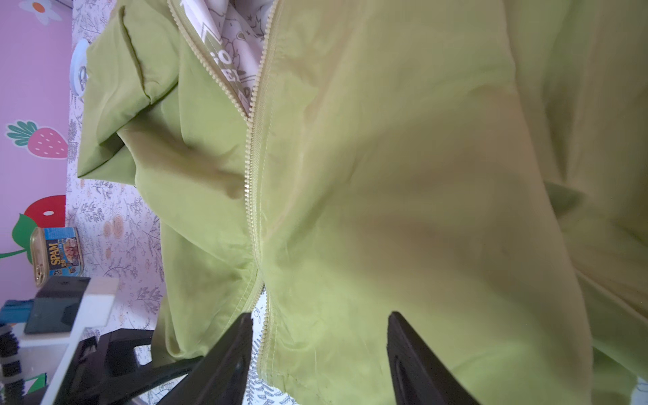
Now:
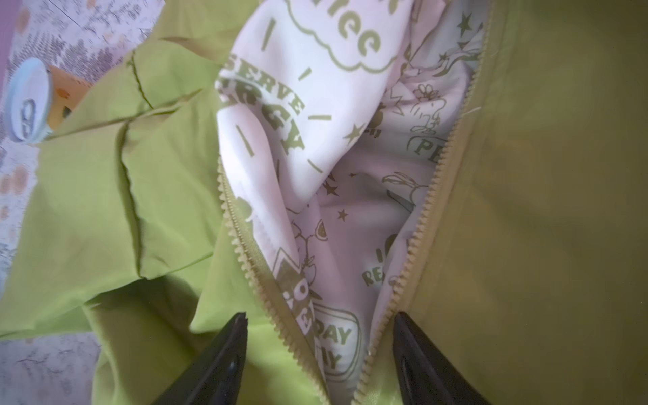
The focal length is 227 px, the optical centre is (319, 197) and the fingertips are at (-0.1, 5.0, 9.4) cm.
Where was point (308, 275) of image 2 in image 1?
[235, 62]
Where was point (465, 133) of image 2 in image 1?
out of view
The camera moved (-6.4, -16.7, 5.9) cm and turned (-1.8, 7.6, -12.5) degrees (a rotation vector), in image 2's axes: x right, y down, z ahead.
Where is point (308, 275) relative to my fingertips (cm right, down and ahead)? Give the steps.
Match in image 1: (235, 62)
Lens distortion: small, but non-square pixels can throw off triangulation
Depth ≈ 11.8 cm
Right of the camera ≈ -0.6 cm
Down from the camera ≈ 3.8 cm
Offset = (right, down, depth) - fingertips = (-0.6, 3.8, 11.8) - (-0.1, 5.0, 9.4) = (-0.5, -1.2, 2.4) cm
If I closed now, would that point be between the fingertips? no
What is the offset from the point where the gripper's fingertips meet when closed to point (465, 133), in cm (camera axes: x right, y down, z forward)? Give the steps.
Match in image 1: out of view, so can't triangulate
Depth ≈ 11.3 cm
Right of the camera ≈ 7.3 cm
Down from the camera ≈ -3.0 cm
Offset = (right, down, depth) - fingertips = (7.3, -3.0, 11.3) - (-0.1, 5.0, 9.4) = (7.4, -8.0, 1.9) cm
If I closed now, would that point be between the fingertips? no
